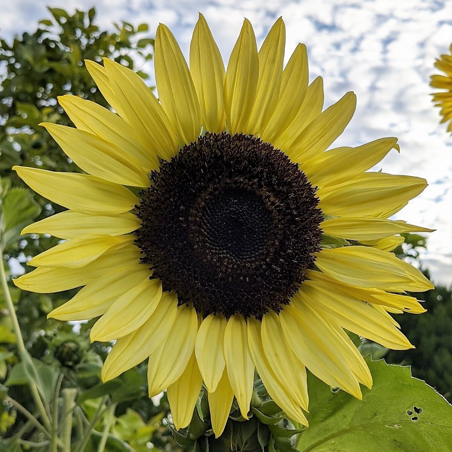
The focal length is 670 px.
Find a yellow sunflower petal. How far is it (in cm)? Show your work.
Position in the image: (78, 191)
Edge pixels: (12, 168), (133, 205)
Size in pixels = √((133 − 12)² + (205 − 168)²) = 127 px
True size ≈ 4.8 cm
Depth = focal length × true size / size in pixels = 670 × 4.8 / 127 = 25.3 cm
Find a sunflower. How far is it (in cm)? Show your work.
Position in the image: (226, 226)
Edge pixels: (87, 62), (368, 385)
Size in pixels = √((368 − 87)² + (385 − 62)²) = 428 px
True size ≈ 17.1 cm
Depth = focal length × true size / size in pixels = 670 × 17.1 / 428 = 26.8 cm
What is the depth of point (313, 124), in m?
0.28
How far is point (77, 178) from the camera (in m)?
0.25
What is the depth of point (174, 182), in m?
0.27
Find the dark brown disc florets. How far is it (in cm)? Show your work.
Position in the image: (229, 226)
Edge pixels: (162, 163), (297, 288)
Size in pixels = √((297 − 162)² + (288 − 163)²) = 184 px
True size ≈ 7.5 cm
Depth = focal length × true size / size in pixels = 670 × 7.5 / 184 = 27.3 cm
